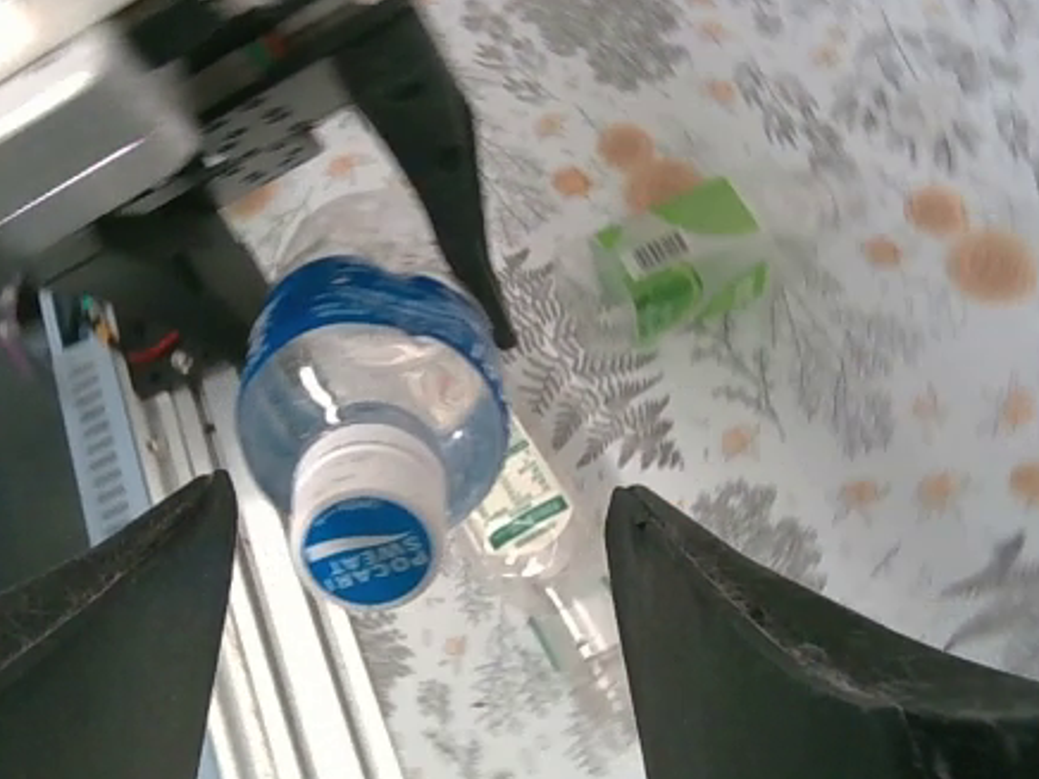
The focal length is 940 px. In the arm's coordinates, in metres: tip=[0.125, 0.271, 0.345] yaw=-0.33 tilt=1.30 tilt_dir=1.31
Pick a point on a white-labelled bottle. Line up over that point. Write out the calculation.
White-labelled bottle: at (523, 518)
Going straight down, the gripper lands at: (456, 547)
Offset right in the picture: about -0.017 m, ignoring height (the point only appears right of the landing spot because of the viewpoint)
Offset up in the picture: about 0.074 m
Picture right, in the arm's axes = (cos(yaw), sin(yaw)) = (cos(-0.33), sin(-0.33)) = (0.946, -0.324)
Picture up, in the arm's axes = (-sin(yaw), cos(yaw)) = (0.324, 0.946)
Move = offset right * picture right + offset up * picture up = -0.017 * (0.946, -0.324) + 0.074 * (0.324, 0.946) = (0.008, 0.076) m
Goal = tip + move = (0.125, 0.271) + (0.008, 0.076) = (0.133, 0.347) m
Distance to move = sqrt(0.008^2 + 0.076^2) = 0.076 m
Already lined up (within 0.02 m)? 0.076 >= 0.02, so no
